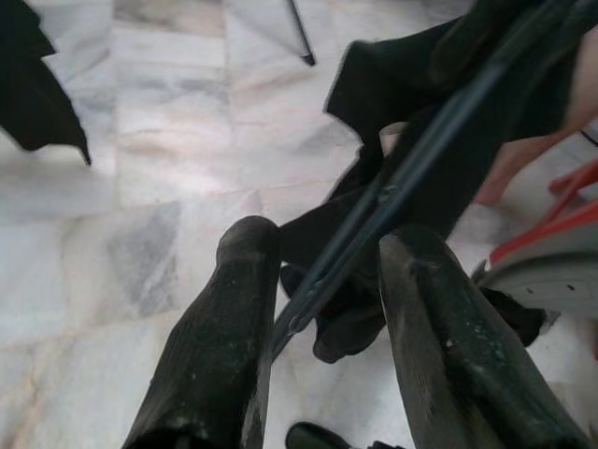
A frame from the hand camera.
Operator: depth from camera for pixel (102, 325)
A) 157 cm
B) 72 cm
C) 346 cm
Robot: B) 72 cm
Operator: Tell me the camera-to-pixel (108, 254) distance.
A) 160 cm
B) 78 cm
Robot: B) 78 cm
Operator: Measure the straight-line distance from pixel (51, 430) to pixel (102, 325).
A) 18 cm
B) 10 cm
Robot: A) 18 cm
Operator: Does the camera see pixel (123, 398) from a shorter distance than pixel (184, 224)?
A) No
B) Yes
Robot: B) Yes
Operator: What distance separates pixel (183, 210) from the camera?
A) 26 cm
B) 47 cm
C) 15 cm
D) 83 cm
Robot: D) 83 cm
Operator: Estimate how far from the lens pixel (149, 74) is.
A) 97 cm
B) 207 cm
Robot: A) 97 cm
